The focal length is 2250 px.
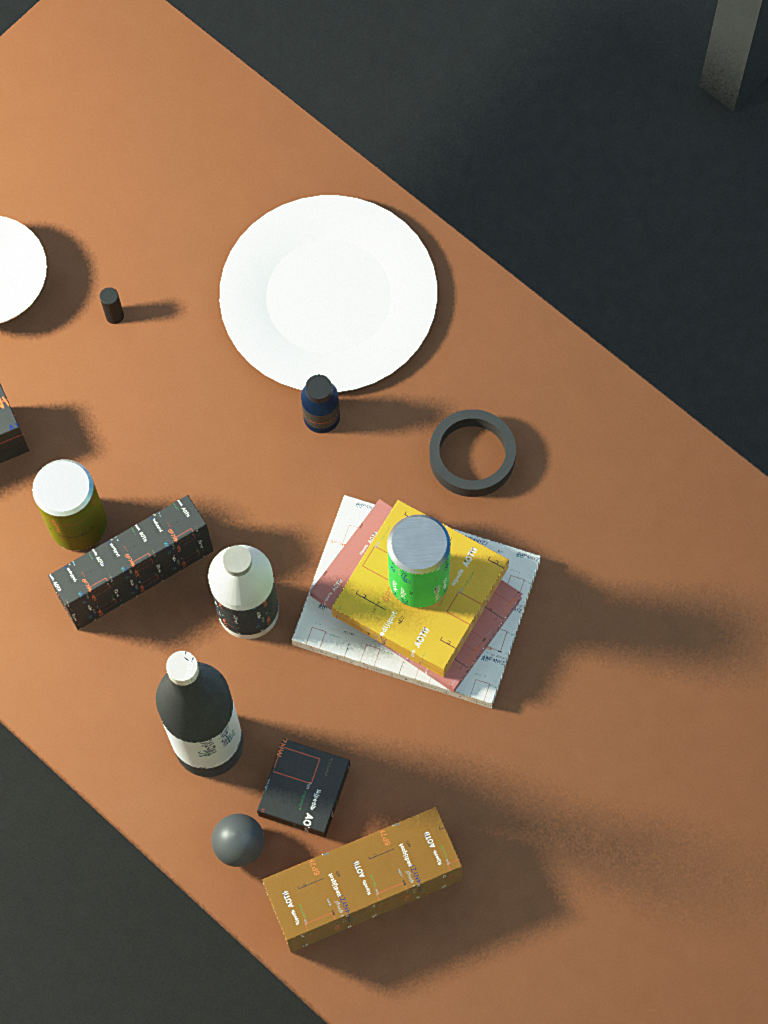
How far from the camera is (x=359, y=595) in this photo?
244.9 cm

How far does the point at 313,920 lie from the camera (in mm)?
2323

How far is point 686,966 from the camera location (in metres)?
2.375

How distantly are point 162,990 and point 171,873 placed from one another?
67.9cm

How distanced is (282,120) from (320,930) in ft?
3.256

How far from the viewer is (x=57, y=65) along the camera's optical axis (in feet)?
9.068

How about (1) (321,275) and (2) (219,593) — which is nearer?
(2) (219,593)

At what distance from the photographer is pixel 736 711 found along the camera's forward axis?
97.22 inches

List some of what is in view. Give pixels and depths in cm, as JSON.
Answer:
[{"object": "bottle", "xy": [244, 591], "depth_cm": 238.1}, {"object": "plate", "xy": [328, 292], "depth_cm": 264.8}]

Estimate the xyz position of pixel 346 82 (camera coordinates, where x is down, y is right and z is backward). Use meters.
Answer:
(-0.671, -0.059, -3.522)

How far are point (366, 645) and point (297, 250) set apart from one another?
50.0 centimetres

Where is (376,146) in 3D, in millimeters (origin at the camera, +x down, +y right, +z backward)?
(-565, -12, -3482)

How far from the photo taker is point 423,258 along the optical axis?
265.0cm

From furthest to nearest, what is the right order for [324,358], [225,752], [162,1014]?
[162,1014] → [324,358] → [225,752]

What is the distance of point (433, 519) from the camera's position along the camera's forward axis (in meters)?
2.350

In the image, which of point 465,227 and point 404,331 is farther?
point 465,227

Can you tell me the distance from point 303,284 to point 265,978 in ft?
3.223

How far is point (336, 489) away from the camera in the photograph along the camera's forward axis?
8.420 ft
